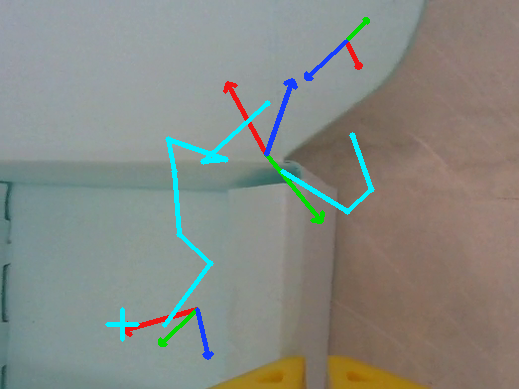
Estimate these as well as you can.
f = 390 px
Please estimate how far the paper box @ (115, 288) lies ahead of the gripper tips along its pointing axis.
6.2 cm
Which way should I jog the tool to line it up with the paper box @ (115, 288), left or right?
left
